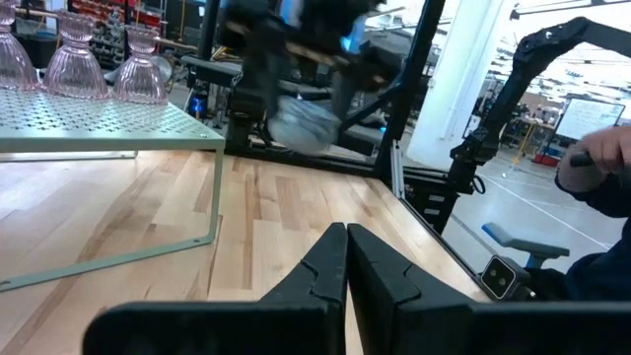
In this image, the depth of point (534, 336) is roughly 36 millimeters.
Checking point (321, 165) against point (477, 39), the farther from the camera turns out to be point (477, 39).
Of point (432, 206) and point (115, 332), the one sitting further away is point (432, 206).
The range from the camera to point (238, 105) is 688 millimeters.
